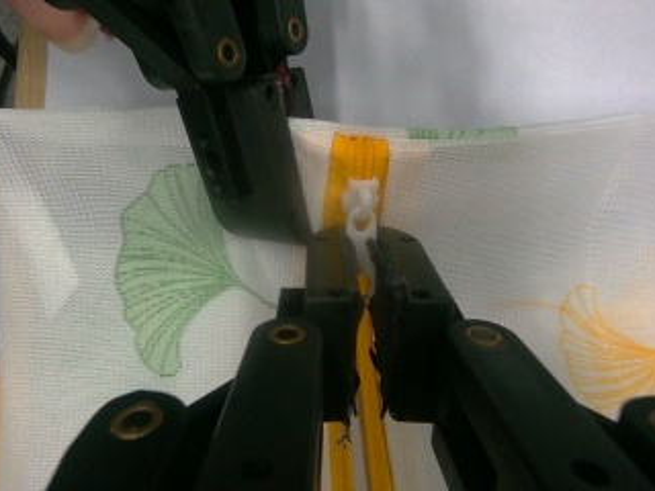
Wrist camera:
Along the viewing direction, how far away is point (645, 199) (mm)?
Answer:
146 mm
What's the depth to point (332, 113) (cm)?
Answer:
14.4 cm
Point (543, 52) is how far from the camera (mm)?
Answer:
160 mm
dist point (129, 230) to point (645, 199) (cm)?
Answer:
16.1 cm
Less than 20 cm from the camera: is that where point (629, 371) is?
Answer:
Yes
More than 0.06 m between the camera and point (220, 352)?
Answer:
Yes
